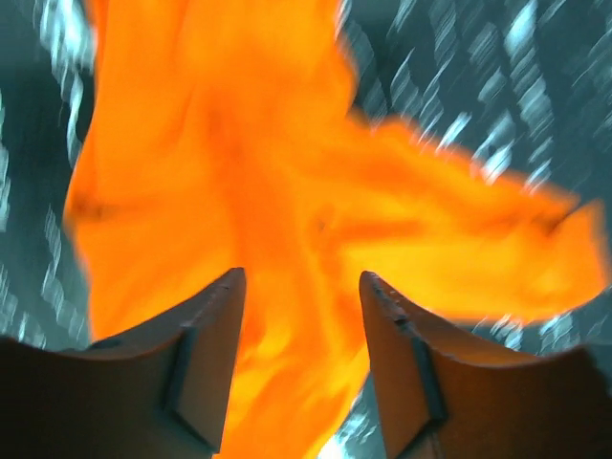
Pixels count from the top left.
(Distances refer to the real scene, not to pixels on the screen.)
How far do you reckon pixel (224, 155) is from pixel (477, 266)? Approximately 0.20 m.
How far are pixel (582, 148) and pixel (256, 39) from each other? Around 0.29 m.
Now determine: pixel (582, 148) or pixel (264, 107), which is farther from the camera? The farther one is pixel (582, 148).
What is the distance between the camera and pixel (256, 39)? Close to 0.24 m.
